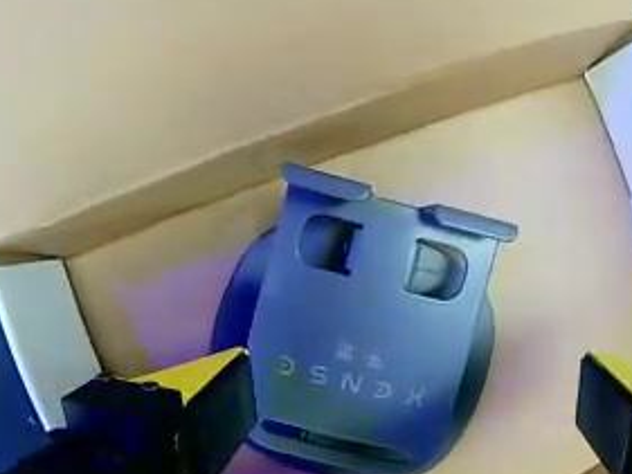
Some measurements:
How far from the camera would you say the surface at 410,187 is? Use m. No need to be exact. 0.13 meters
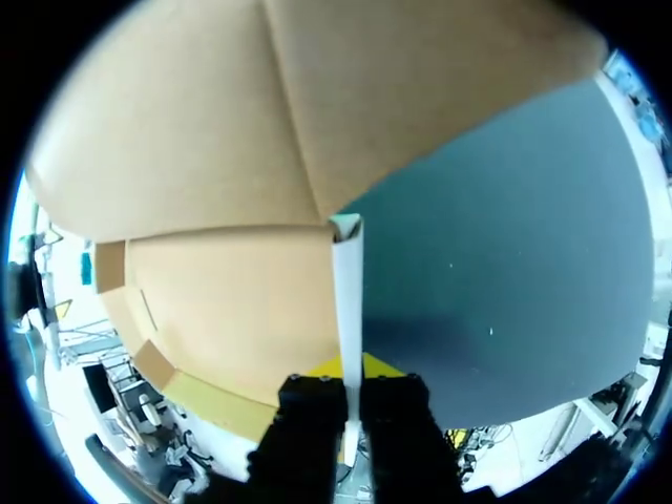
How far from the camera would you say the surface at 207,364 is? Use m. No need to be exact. 0.14 meters
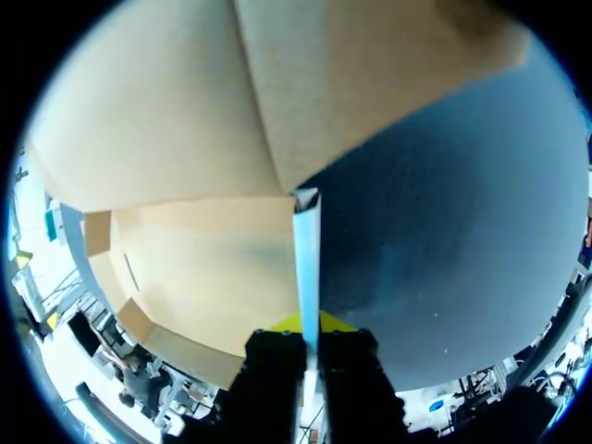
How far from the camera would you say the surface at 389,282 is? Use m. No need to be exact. 0.11 meters
